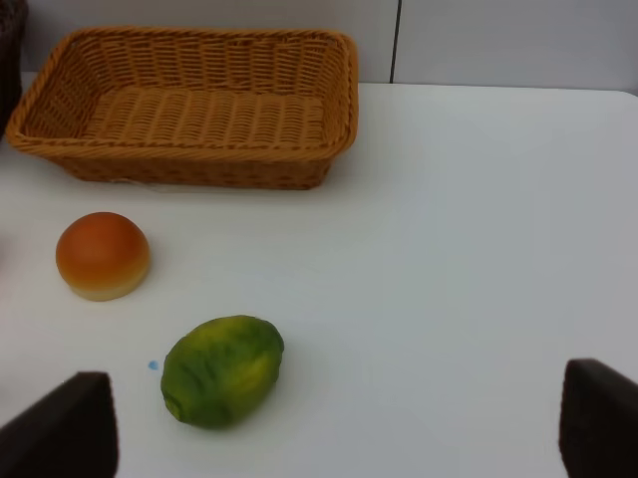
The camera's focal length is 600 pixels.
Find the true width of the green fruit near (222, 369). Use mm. Something like 71 millimetres.
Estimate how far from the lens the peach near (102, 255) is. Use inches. Looks like 17.7 inches.
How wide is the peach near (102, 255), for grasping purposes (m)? About 0.067 metres across.
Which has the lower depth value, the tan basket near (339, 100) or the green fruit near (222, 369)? The green fruit is nearer.
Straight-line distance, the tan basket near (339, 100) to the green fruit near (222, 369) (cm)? Estimated: 31.8 centimetres.
